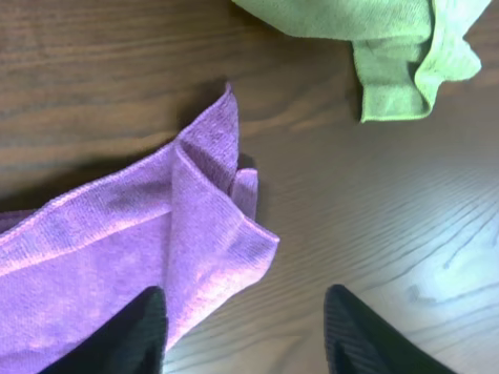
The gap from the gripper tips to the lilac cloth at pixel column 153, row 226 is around 6 inches.
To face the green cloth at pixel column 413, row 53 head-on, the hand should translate 6 inches right and 2 inches up.
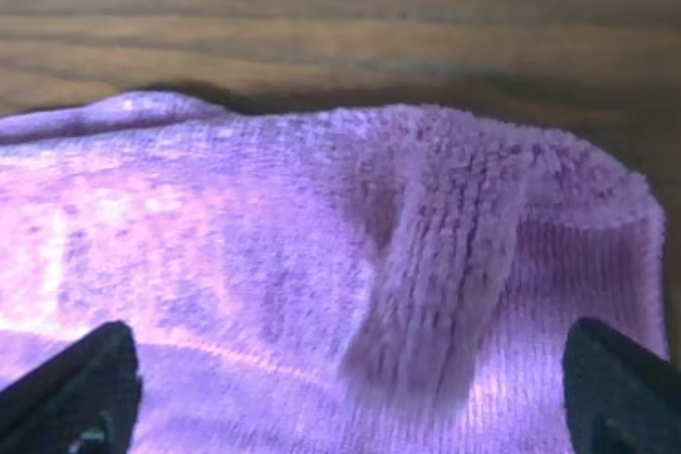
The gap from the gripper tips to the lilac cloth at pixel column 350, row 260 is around 2 inches.
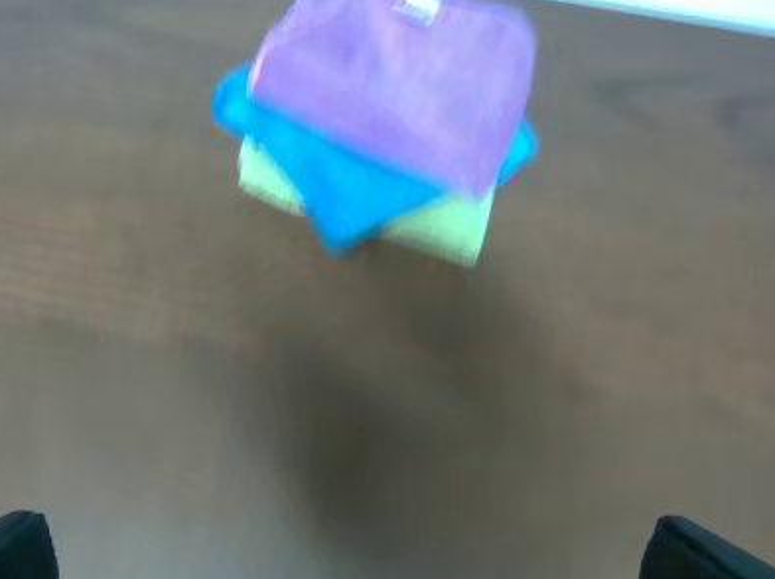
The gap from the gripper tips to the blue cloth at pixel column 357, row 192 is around 11 inches.
